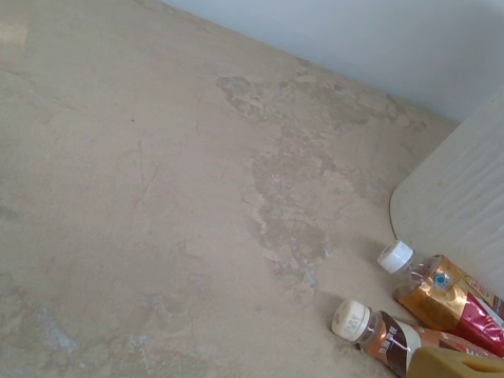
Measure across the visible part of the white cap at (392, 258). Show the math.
Physical size ≈ 3.0 cm
Opposite edges: (383, 268), (406, 245)
Size in the image = √((406 − 383)² + (268 − 245)²) = 33 px
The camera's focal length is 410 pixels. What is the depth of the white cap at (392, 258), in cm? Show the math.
Depth = focal length × physical size / size in the image = 410 × 3.0 / 33 = 37.3 cm
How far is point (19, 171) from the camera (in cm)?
32.3
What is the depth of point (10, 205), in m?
0.303
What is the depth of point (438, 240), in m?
0.410
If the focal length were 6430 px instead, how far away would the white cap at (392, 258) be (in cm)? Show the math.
Depth = focal length × physical size / size in the image = 6430 × 3.0 / 33 = 584.5 cm
